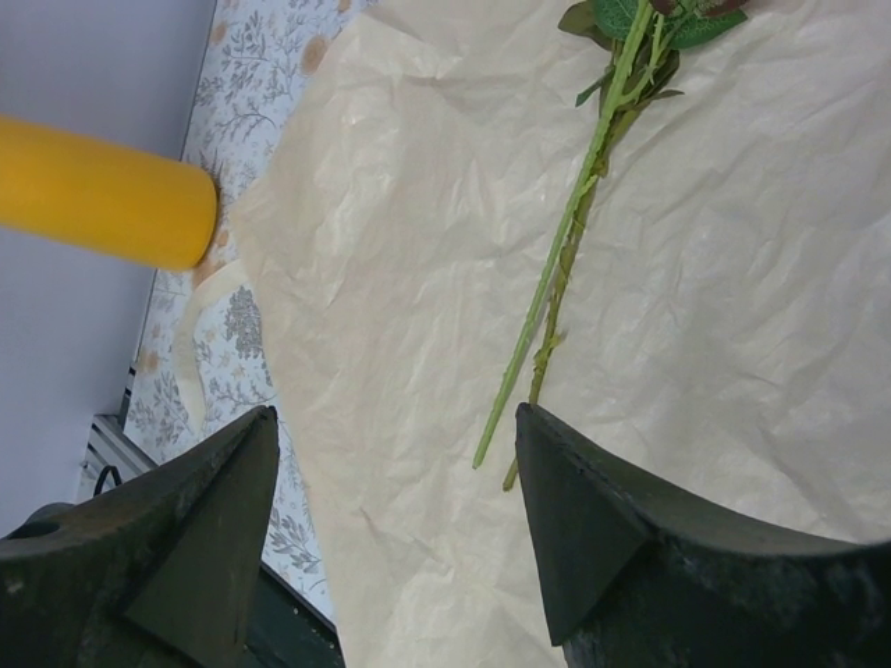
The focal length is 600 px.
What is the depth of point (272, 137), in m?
0.61
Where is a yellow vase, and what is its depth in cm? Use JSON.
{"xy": [39, 180], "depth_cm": 57.2}
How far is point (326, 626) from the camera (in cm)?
46.5
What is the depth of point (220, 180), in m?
0.67
